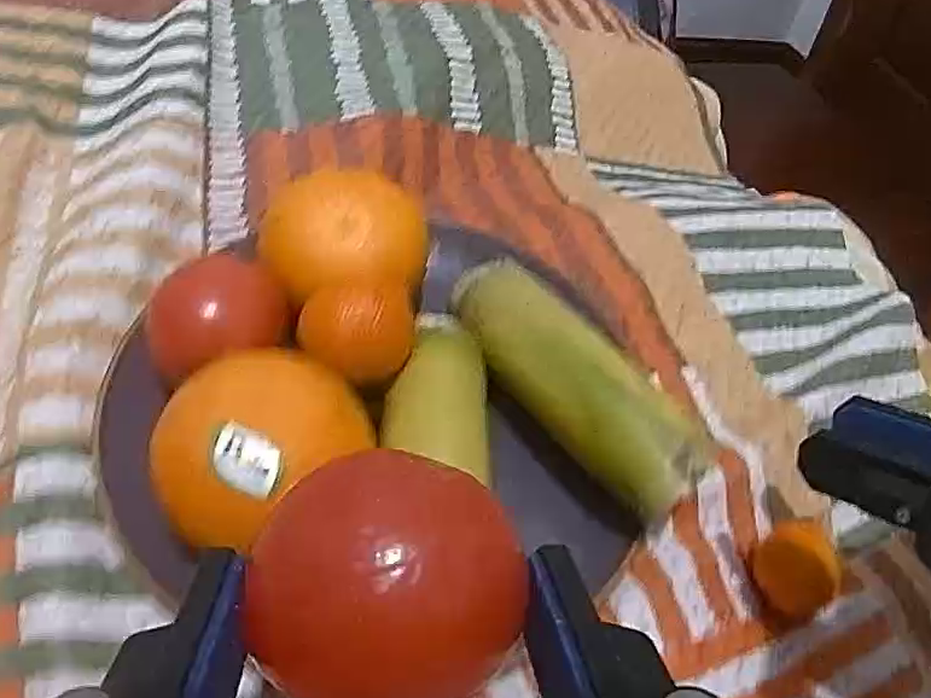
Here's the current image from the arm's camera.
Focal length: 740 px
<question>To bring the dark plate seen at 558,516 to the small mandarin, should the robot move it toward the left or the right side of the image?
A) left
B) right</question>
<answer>A</answer>
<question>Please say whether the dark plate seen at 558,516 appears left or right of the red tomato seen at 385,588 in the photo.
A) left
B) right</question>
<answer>B</answer>
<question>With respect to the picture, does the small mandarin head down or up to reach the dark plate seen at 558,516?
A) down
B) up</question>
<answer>A</answer>
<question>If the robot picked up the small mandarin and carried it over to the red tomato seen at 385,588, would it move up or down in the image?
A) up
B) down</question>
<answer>B</answer>
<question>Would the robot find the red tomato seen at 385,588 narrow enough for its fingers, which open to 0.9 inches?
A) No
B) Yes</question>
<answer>A</answer>
